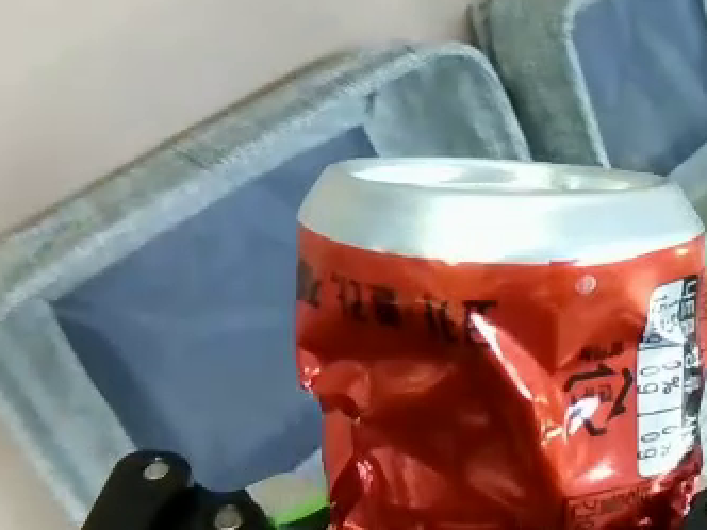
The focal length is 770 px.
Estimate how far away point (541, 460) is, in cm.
9.5
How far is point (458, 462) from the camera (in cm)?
9.9
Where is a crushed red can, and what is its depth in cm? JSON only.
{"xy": [505, 324], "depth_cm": 9.4}
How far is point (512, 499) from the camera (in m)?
0.10
